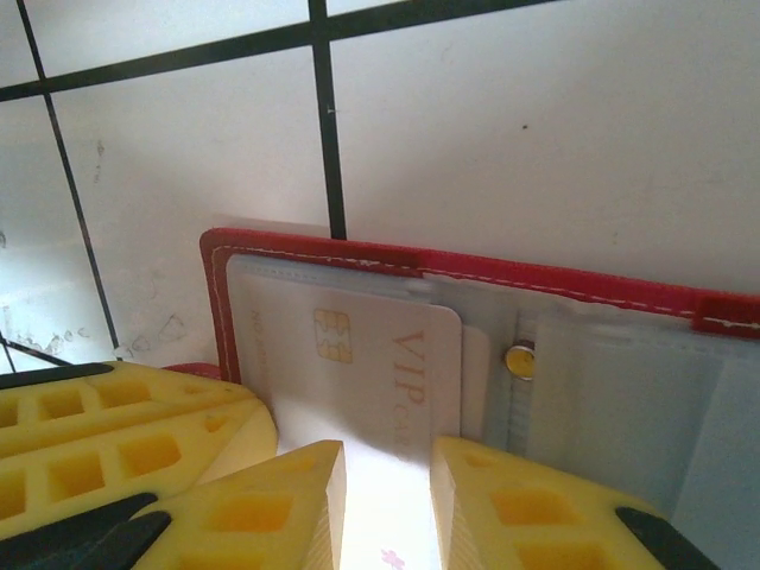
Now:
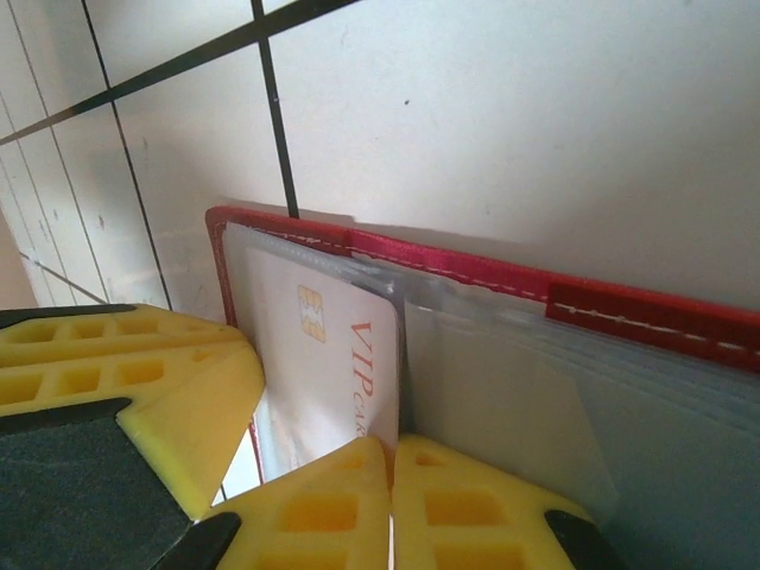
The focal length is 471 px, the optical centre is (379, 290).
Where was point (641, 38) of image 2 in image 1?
out of view
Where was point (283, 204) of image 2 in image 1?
[323, 224]
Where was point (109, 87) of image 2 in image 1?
[44, 77]
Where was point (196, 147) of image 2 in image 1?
[189, 157]
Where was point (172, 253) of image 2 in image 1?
[128, 277]
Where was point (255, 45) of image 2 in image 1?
[308, 48]
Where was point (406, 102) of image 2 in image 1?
[524, 127]
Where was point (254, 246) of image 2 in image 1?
[283, 271]
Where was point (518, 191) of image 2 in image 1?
[656, 222]
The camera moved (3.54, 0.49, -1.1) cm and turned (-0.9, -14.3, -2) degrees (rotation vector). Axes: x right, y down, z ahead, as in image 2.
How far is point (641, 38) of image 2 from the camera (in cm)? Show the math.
Same point in image 1: out of view, so can't triangulate
Depth by eye: about 4.9 cm
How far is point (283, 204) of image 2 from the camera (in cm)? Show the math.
Same point in image 1: (323, 224)
Lens distortion: small
With the camera's turn undone = (323, 224) rotated by (0.9, 14.3, 2) degrees = (444, 216)
Parallax in x = 444 - 283 = 161 px
Pixels from centre = 444 - 379 = 65 px
Depth = (focal length * move right - pixels from centre * move ahead) / parallax = (471 * 3.54 - 65 * (-1.1)) / 161 = (1667.34 - (-71.5)) / 161 = 1738.84 / 161 = 10.8 cm
